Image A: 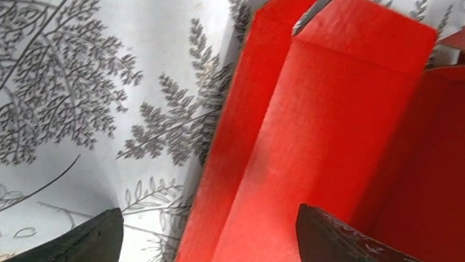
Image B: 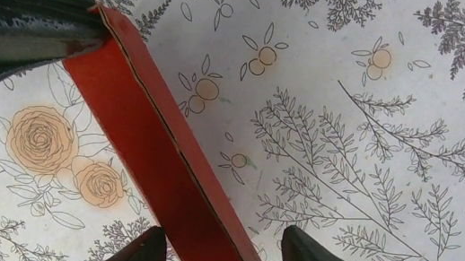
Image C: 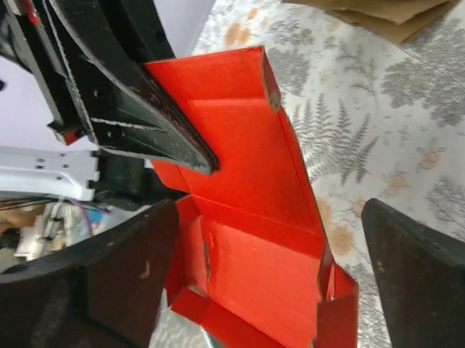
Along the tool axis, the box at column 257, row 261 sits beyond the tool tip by 1.8 cm.
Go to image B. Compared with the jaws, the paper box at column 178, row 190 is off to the left.
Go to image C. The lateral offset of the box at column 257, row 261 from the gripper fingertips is 0.9 cm left.
